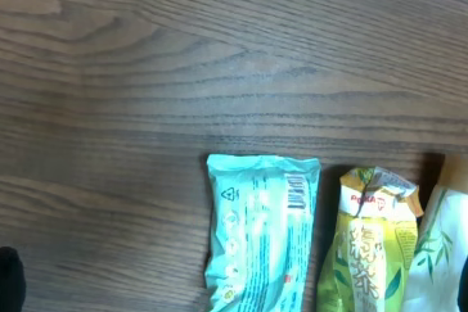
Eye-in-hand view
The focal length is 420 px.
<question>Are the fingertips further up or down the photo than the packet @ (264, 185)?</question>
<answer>Down.</answer>
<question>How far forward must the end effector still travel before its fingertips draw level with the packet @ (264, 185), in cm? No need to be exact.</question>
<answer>17 cm.</answer>
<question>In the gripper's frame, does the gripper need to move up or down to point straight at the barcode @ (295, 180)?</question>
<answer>Down.</answer>
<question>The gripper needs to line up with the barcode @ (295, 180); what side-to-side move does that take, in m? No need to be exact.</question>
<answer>Right: 0.04 m.</answer>
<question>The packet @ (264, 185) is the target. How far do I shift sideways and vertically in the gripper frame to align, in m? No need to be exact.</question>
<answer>Right: 0.02 m / down: 0.09 m.</answer>
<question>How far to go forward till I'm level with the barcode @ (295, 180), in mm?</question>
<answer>178 mm.</answer>
